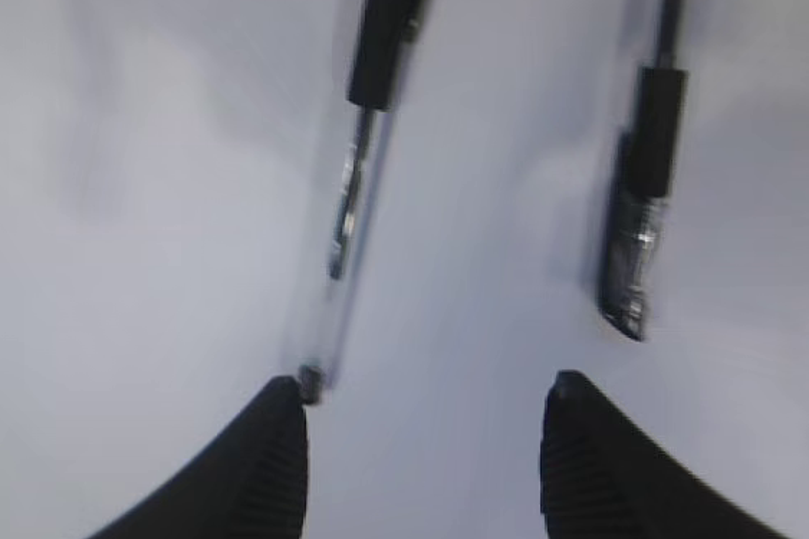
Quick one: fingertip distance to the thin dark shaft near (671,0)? 10.6cm
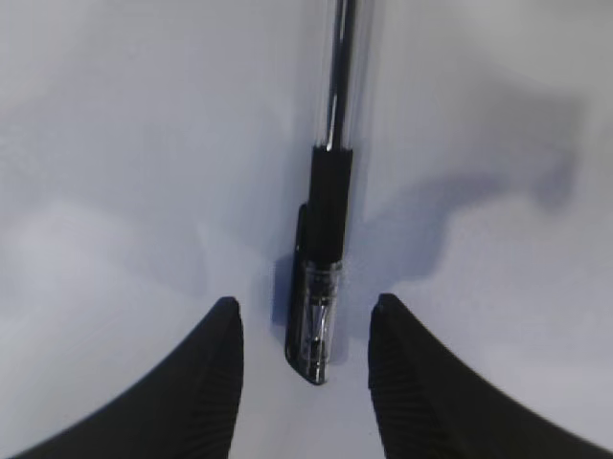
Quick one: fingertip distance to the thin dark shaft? 7.0cm
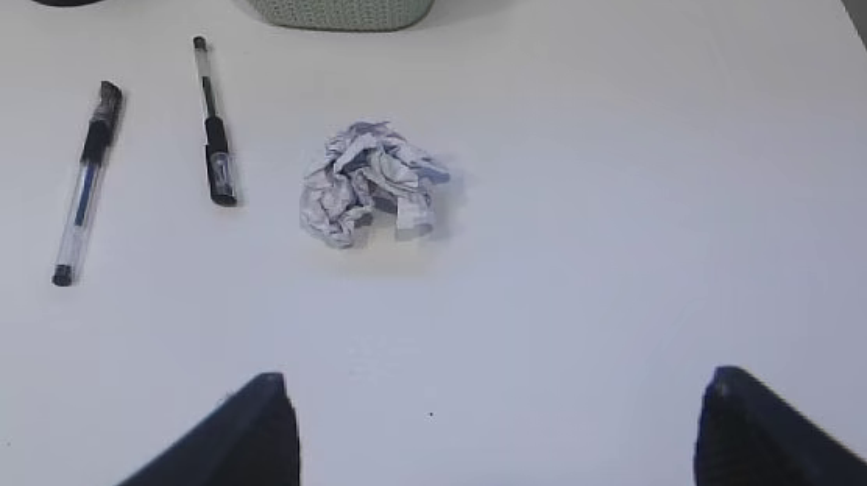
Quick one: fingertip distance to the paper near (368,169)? 28.7cm
